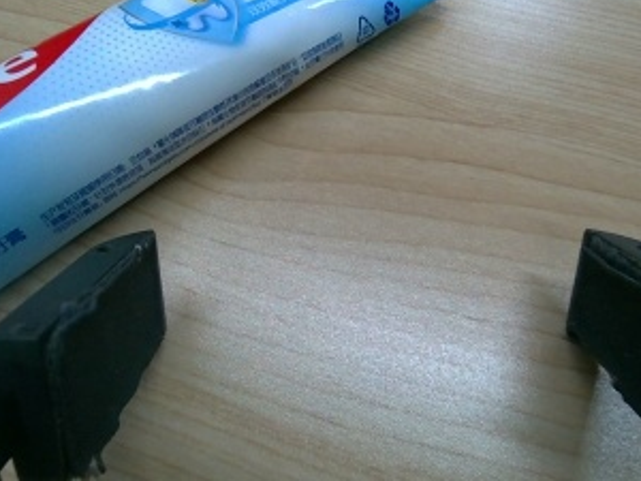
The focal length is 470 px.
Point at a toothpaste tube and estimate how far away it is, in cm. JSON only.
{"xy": [24, 152], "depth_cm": 8.9}
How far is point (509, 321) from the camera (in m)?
0.103
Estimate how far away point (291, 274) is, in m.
0.108
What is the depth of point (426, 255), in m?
0.110
